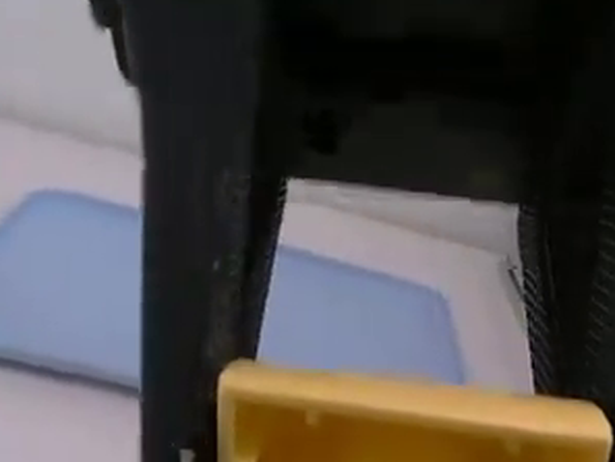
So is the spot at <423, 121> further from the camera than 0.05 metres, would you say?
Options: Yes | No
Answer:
Yes
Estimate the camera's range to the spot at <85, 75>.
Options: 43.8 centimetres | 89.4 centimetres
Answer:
89.4 centimetres
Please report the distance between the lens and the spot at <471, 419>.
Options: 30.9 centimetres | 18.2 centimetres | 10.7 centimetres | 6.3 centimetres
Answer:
6.3 centimetres
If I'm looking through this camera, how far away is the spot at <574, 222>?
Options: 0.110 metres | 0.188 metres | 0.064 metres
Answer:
0.110 metres
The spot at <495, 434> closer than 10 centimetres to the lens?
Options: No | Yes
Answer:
Yes
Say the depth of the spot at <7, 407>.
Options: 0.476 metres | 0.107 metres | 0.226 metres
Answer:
0.476 metres
